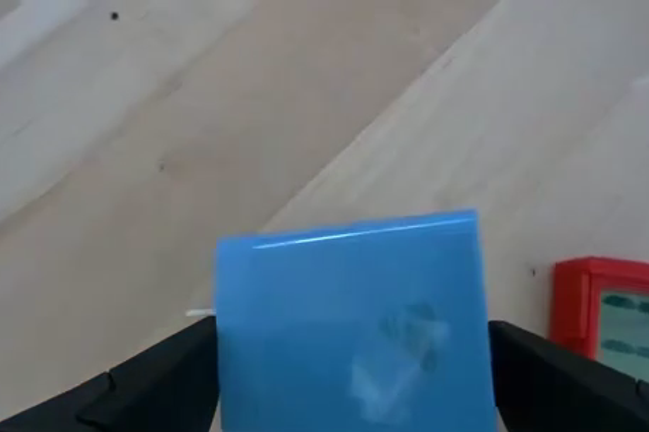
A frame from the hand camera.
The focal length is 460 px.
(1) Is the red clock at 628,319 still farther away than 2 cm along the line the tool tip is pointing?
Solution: No
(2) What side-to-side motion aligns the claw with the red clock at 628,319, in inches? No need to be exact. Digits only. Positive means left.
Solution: -3
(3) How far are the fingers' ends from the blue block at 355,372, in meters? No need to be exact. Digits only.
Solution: 0.02
